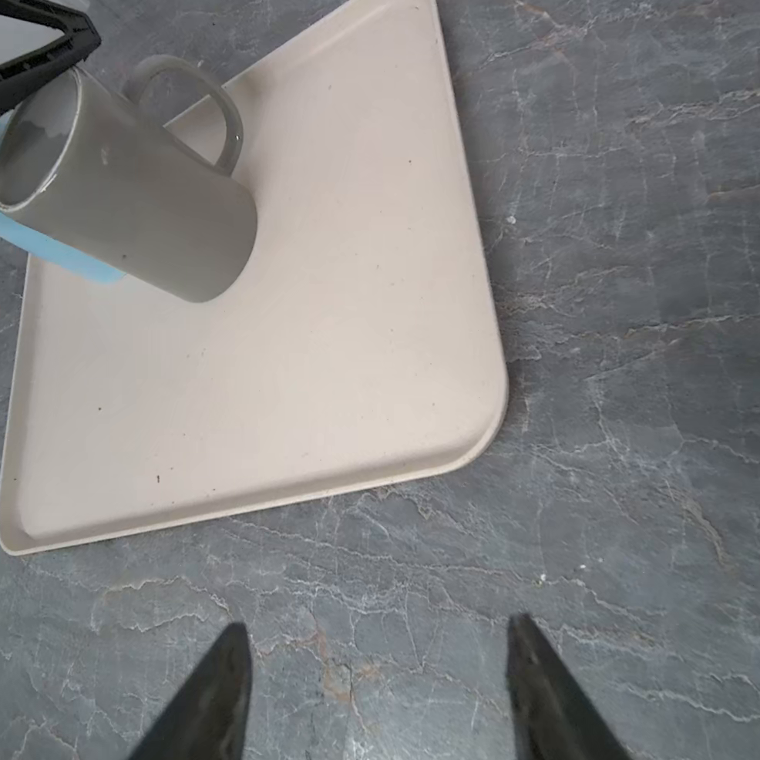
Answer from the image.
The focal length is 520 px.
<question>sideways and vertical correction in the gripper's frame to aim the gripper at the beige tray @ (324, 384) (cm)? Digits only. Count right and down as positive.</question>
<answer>(-2.3, 4.7)</answer>
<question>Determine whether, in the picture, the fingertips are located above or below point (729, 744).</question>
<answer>above</answer>
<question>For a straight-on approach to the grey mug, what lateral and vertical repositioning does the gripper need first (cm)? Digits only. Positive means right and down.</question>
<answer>(-13.2, -4.5)</answer>
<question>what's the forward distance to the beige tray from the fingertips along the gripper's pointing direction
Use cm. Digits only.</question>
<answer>17.5</answer>
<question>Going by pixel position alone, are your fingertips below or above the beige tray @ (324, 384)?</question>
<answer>below</answer>
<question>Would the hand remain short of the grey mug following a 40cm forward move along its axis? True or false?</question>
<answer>false</answer>
